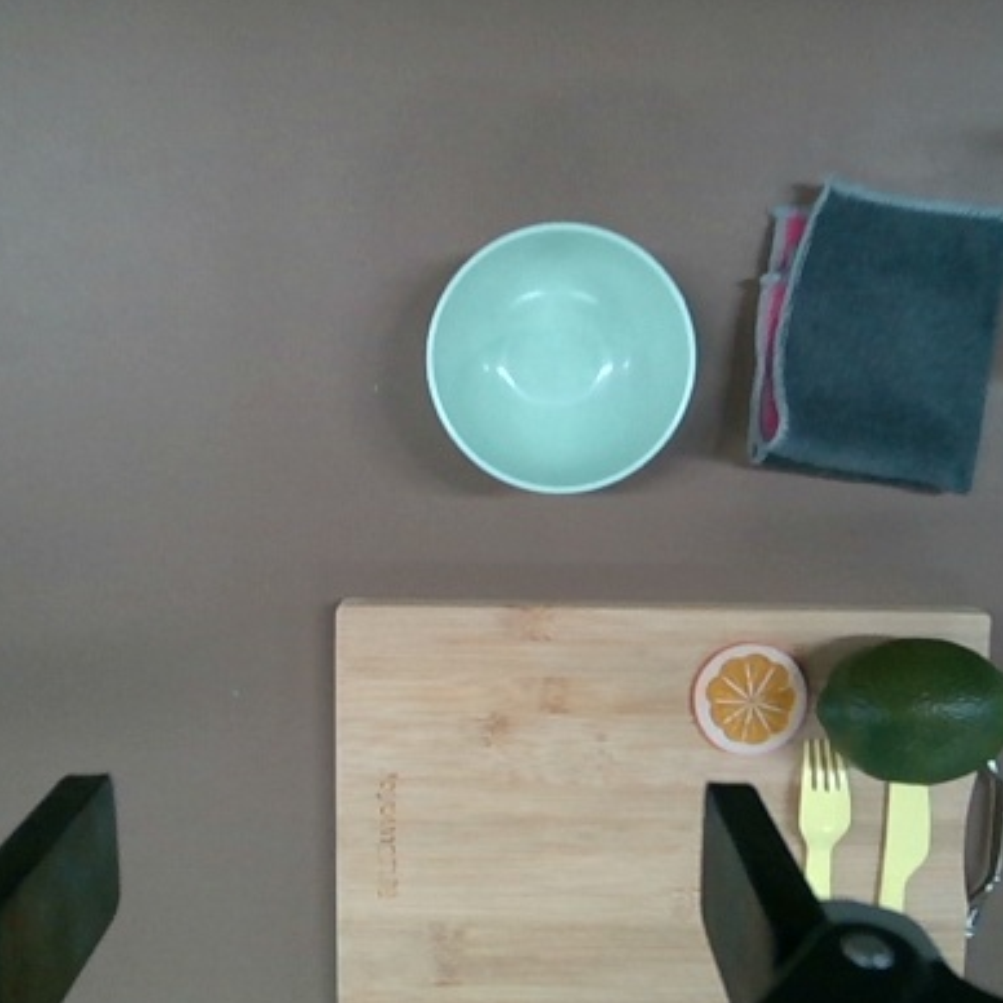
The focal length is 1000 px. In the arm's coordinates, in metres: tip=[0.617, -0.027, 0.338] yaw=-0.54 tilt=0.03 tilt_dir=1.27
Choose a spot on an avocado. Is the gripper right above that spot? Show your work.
Avocado: pixel (916, 709)
Spot straight below the gripper: (462, 505)
Offset right in the image: about 0.204 m
Offset up in the image: about -0.085 m
Image right, in the arm's axes = (cos(yaw), sin(yaw)) = (cos(-0.54), sin(-0.54)) = (0.858, -0.514)
Image up, in the arm's axes = (-sin(yaw), cos(yaw)) = (0.514, 0.858)
Move = offset right * image right + offset up * image up = 0.204 * (0.858, -0.514) + (-0.085) * (0.514, 0.858) = (0.131, -0.178) m
Goal = tip + move = (0.617, -0.027) + (0.131, -0.178) = (0.748, -0.205) m
Length of the move = sqrt(0.131^2 + (-0.178)^2) = 0.221 m
Lined up (within 0.02 m)? 0.221 >= 0.02, so no
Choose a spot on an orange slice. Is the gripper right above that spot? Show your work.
Orange slice: pixel (753, 696)
Spot straight below the gripper: (462, 505)
Offset right in the image: about 0.145 m
Offset up in the image: about -0.096 m
Image right, in the arm's axes = (cos(yaw), sin(yaw)) = (cos(-0.54), sin(-0.54)) = (0.858, -0.514)
Image up, in the arm's axes = (-sin(yaw), cos(yaw)) = (0.514, 0.858)
Move = offset right * image right + offset up * image up = 0.145 * (0.858, -0.514) + (-0.096) * (0.514, 0.858) = (0.075, -0.157) m
Goal = tip + move = (0.617, -0.027) + (0.075, -0.157) = (0.692, -0.184) m
Length of the move = sqrt(0.075^2 + (-0.157)^2) = 0.174 m
Lined up (within 0.02 m)? 0.174 >= 0.02, so no
